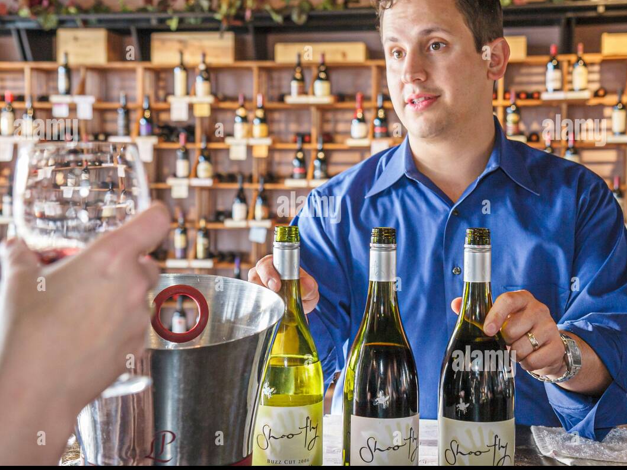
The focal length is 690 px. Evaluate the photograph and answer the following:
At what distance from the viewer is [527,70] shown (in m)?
5.16

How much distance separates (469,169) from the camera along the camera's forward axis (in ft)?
5.33

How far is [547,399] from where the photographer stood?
1.43 m

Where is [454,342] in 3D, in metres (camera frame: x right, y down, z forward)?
(0.21, 0.16, 1.01)

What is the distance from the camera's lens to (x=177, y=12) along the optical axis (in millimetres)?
4881

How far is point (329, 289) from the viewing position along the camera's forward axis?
1.51m

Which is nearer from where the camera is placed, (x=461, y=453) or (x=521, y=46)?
(x=461, y=453)

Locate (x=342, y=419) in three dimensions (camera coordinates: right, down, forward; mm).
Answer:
(46, 291, 1082)

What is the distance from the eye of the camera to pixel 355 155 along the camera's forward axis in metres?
5.40

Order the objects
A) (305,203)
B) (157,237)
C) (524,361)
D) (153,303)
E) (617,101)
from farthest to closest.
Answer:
(617,101) > (305,203) > (524,361) > (153,303) > (157,237)

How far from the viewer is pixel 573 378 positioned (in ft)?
3.82

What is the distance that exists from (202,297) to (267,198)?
15.3ft

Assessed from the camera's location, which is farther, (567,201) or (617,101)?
(617,101)

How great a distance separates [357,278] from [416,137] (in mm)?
352

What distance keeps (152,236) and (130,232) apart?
14 millimetres

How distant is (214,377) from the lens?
0.58 m

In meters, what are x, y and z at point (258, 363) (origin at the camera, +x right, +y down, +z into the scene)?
(-0.05, 0.12, 0.62)

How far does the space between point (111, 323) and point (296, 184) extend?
4.64m

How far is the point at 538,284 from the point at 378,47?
411 cm

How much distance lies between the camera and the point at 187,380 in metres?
0.57

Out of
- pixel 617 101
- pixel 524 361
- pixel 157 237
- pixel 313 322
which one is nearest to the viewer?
pixel 157 237

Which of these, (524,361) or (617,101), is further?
(617,101)
